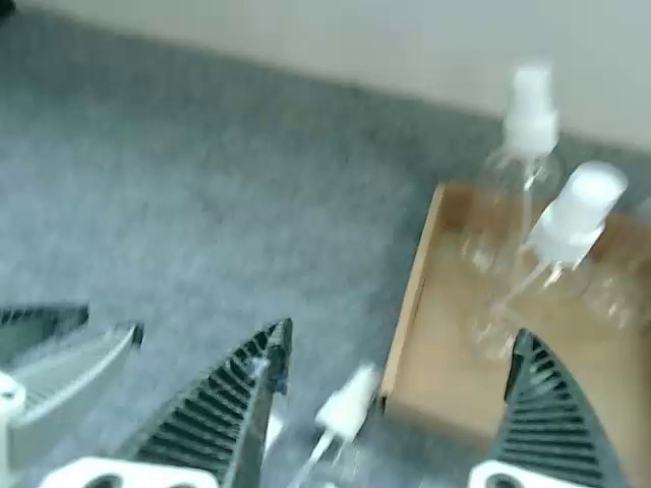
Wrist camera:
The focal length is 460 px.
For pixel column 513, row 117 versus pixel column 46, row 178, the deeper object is pixel column 46, row 178.
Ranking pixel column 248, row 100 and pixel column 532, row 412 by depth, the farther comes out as pixel column 248, row 100.
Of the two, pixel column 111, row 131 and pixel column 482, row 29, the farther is pixel column 111, row 131.
